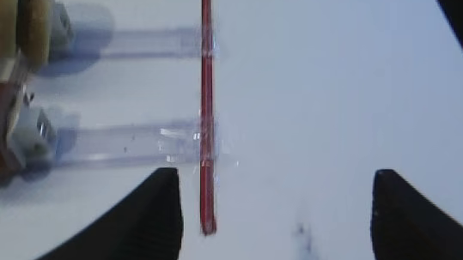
I want to know how far the red strip @ 207,94 is from the camera. In mm, please. No need to be exact. Answer: 378 millimetres
What's the sideways correction so the jaws line up with the red strip @ 207,94? In mm, please. No need to be exact. Answer: left by 61 millimetres
